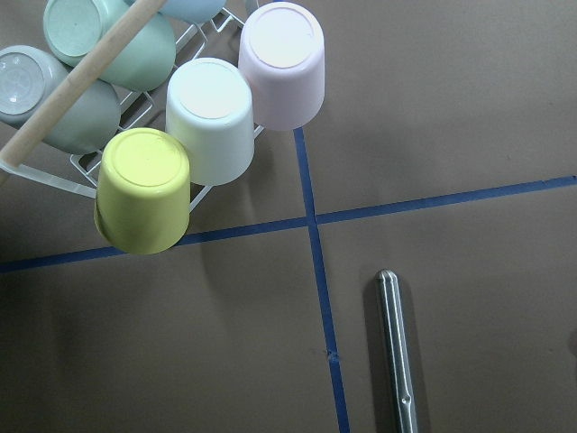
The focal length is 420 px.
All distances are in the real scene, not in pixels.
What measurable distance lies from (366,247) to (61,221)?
317 mm

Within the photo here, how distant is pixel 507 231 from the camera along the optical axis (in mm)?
413

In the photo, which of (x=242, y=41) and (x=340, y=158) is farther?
(x=340, y=158)

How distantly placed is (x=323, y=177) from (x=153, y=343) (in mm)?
238

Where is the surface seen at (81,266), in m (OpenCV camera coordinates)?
(-0.213, 0.049, 0.432)

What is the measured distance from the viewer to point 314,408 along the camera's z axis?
40.4cm

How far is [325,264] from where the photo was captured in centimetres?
41.9

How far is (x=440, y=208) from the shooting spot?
419mm

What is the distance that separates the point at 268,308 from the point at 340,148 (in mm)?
178

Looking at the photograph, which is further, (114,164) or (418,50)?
(418,50)

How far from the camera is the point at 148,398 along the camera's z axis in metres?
0.41

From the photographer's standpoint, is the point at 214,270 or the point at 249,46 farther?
the point at 214,270

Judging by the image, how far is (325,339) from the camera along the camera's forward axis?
41.1 cm

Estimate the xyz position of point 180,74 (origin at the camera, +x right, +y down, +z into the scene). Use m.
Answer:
(-0.073, -0.098, 0.283)

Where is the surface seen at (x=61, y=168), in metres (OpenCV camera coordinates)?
(-0.241, -0.054, 0.445)

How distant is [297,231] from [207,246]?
0.09m

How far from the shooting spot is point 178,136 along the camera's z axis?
0.30 meters

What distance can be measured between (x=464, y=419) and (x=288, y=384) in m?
0.17

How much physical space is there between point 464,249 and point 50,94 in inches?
14.94

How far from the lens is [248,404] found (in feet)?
1.34

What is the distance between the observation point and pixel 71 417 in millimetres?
415
